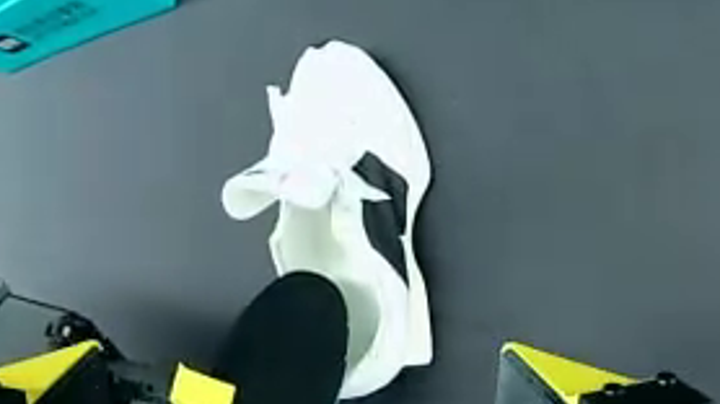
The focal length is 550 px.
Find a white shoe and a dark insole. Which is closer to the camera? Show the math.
White shoe: pixel (348, 167), depth ≈ 40.1 cm
Dark insole: pixel (283, 348), depth ≈ 34.8 cm
Compare the depths: 34.8 < 40.1
Answer: dark insole
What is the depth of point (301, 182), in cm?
34.4
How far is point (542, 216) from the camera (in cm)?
40.2
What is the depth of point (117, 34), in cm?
66.3
